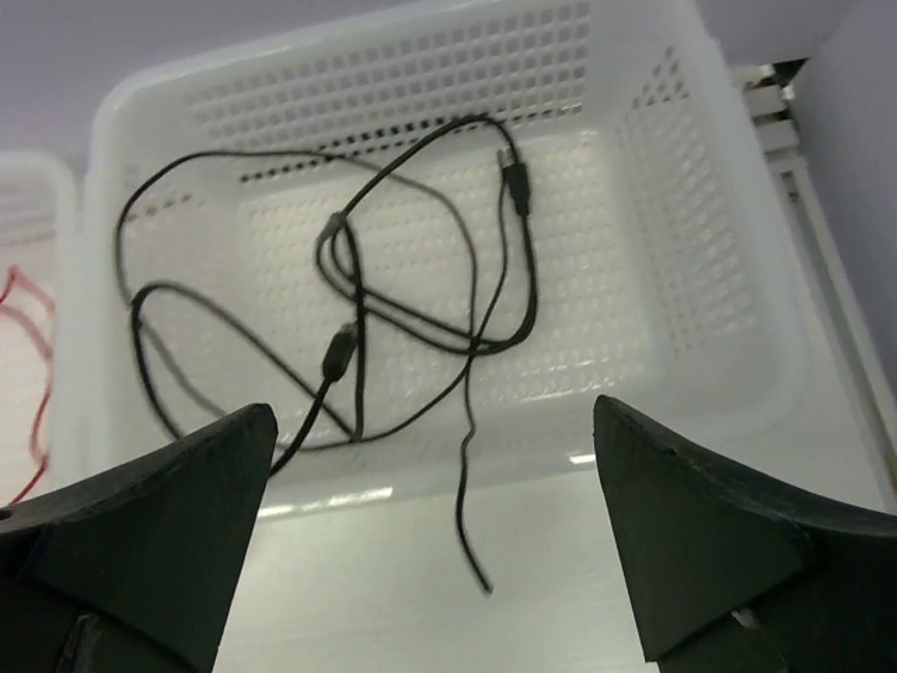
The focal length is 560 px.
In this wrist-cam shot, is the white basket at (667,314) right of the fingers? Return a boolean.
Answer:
True
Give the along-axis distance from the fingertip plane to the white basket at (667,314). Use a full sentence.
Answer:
In the gripper's forward direction, the gap from the tips to the white basket at (667,314) measures 15.0 centimetres.
